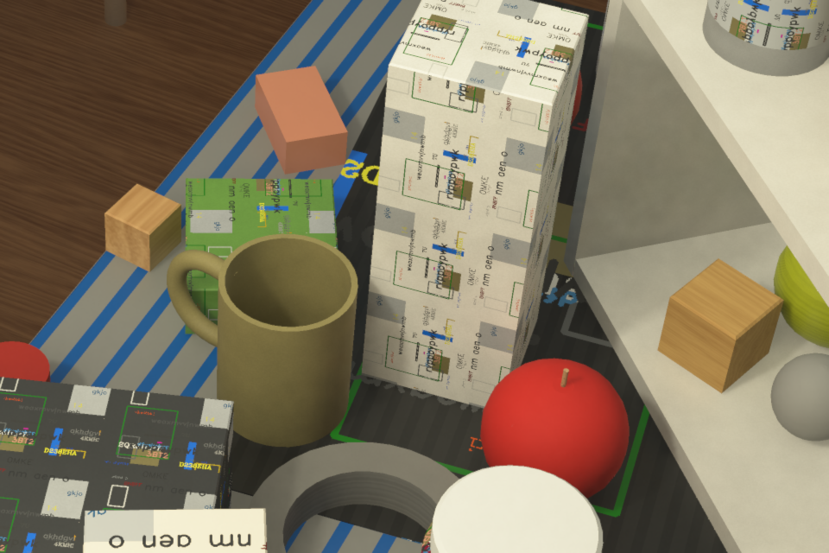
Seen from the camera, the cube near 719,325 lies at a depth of 100.7 centimeters.
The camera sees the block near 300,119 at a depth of 114.0 centimeters.
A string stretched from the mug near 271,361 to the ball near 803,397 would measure 25.5 centimeters.
